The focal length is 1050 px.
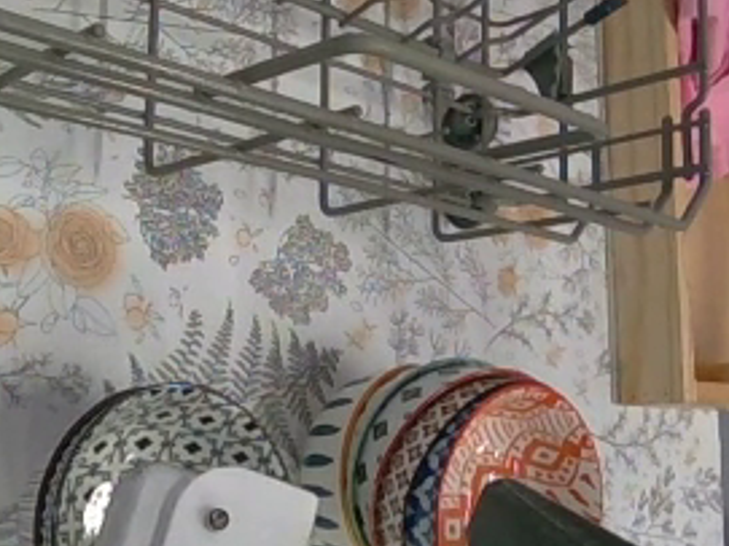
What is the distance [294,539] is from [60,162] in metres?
0.27

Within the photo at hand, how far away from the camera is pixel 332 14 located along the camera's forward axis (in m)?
0.55

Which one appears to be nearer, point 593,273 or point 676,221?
point 676,221

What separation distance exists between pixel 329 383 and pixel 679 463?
38.2cm

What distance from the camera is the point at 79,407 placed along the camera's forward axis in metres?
0.45

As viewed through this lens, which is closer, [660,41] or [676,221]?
[676,221]

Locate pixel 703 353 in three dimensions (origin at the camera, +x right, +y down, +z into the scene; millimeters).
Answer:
(260, 65, 871)

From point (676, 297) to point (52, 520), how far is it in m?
0.52

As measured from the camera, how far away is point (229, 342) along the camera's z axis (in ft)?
1.72

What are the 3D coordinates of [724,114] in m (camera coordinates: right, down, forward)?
(0.268, -0.119, 0.858)

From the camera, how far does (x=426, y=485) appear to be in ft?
1.49

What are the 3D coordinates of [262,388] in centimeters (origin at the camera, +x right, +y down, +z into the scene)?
(-5.3, 5.9, 53.5)

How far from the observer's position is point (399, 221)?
0.63 metres

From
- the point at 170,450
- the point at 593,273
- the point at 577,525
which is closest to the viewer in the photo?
the point at 577,525

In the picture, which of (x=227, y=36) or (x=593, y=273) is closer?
(x=227, y=36)

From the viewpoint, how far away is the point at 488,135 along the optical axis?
0.65 metres

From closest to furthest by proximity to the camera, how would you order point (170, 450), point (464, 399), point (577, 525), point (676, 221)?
1. point (577, 525)
2. point (170, 450)
3. point (464, 399)
4. point (676, 221)

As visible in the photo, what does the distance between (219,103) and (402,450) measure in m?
0.19

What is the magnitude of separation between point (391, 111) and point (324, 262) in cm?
11.0

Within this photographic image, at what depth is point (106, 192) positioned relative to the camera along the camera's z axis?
1.569ft

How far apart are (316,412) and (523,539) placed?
0.43m

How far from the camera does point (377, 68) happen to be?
0.63m

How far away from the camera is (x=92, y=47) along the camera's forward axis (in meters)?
0.29
